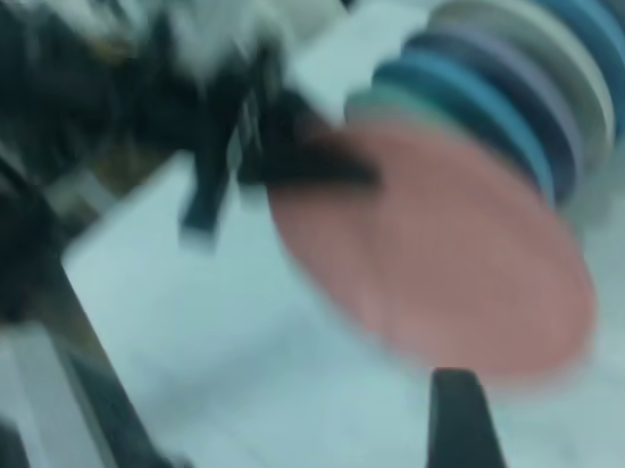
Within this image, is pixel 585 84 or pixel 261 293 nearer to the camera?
pixel 585 84

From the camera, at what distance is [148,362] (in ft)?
2.510

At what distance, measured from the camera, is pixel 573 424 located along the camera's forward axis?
1.665 feet

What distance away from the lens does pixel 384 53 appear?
899 millimetres

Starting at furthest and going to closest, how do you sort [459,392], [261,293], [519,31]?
[261,293] > [519,31] > [459,392]

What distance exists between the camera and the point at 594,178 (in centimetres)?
62.6

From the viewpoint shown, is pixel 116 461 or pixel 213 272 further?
pixel 213 272

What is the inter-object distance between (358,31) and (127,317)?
49.2 cm

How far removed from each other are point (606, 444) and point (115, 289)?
23.75 inches

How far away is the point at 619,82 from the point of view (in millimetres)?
496

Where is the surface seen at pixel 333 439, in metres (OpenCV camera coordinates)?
(0.018, 0.177, 0.596)

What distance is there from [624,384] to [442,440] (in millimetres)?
467

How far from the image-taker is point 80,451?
688 mm

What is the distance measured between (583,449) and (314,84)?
59.8 centimetres

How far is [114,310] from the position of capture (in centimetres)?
85.1

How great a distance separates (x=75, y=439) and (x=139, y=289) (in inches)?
8.14

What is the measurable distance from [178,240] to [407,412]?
414mm

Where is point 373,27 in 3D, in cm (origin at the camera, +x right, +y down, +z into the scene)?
(8.3, -28.1, 94.8)

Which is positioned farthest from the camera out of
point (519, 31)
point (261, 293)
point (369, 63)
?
point (369, 63)

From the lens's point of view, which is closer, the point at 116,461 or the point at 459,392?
the point at 459,392

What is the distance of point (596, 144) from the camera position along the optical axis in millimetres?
506

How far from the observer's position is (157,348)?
0.772 meters

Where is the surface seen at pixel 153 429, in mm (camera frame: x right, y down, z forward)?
(-160, 198, 701)
